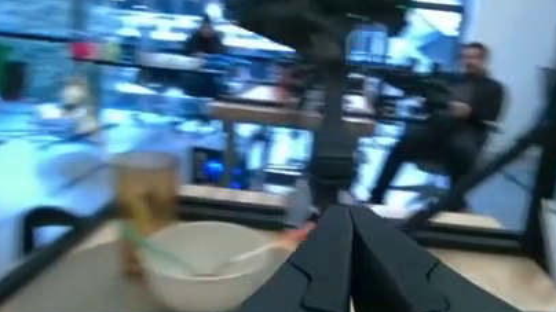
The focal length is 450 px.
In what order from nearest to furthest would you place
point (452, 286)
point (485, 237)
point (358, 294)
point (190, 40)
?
1. point (452, 286)
2. point (358, 294)
3. point (485, 237)
4. point (190, 40)

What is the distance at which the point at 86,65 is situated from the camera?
4394mm

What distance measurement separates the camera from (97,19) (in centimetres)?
444.4

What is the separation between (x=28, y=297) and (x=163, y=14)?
13.828 ft

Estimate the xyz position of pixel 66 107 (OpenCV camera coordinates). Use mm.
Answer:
(-2024, -465, 4424)

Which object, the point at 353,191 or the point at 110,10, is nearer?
the point at 353,191

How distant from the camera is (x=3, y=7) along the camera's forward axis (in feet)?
14.794

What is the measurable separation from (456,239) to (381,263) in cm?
74.7

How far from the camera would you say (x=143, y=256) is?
516 mm

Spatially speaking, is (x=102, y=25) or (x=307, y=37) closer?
(x=307, y=37)

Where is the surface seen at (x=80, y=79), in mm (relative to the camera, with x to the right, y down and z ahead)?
(-1901, -747, 4434)

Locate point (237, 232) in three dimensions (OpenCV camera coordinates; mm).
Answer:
(-53, 102, 599)

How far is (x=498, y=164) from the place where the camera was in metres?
0.718

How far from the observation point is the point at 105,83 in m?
4.388

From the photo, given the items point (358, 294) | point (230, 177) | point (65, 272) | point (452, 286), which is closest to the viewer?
point (452, 286)

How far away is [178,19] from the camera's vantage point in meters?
4.371

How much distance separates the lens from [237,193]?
94.2 cm

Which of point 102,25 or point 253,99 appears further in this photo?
point 102,25

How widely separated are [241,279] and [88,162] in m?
3.699

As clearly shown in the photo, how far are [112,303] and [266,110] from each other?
1.544 metres

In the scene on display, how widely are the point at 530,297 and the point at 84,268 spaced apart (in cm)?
62.0

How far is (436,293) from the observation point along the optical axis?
0.062 m

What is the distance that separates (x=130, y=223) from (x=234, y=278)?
0.176m
